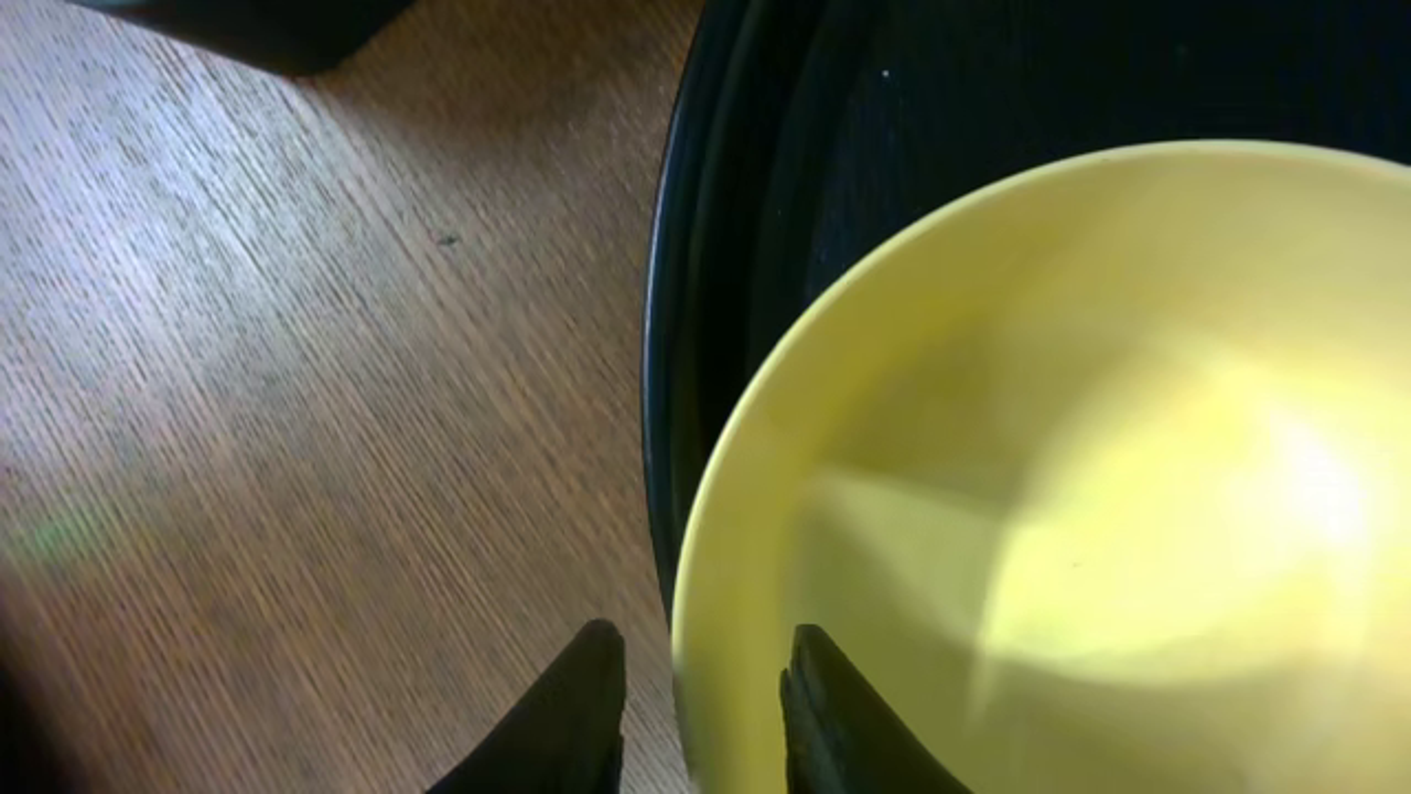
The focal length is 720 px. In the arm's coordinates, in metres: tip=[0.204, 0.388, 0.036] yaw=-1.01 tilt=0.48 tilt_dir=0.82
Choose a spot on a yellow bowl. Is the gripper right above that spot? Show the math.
Yellow bowl: pixel (1037, 486)
Where the gripper would land: (697, 657)
Error right in the image ≈ 0.052 m
Error up in the image ≈ 0.021 m
Image right, in the arm's axes = (cos(yaw), sin(yaw)) = (cos(-1.01), sin(-1.01)) = (0.532, -0.847)
Image up, in the arm's axes = (-sin(yaw), cos(yaw)) = (0.847, 0.532)
Move = error right × image right + error up × image up = 0.052 × (0.532, -0.847) + 0.021 × (0.847, 0.532) = (0.045, -0.033) m
New position = tip + move = (0.204, 0.388) + (0.045, -0.033) = (0.249, 0.355) m
Distance to move = √(0.045² + (-0.033)²) = 0.056 m
Lined up (within 0.02 m)? 0.056 ≥ 0.02, so no
